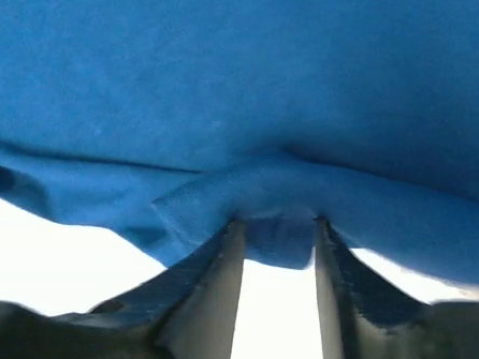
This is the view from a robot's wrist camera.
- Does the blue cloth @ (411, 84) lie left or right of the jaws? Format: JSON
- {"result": "right"}
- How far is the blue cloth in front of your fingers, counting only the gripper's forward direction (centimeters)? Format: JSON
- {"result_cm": 4.2}
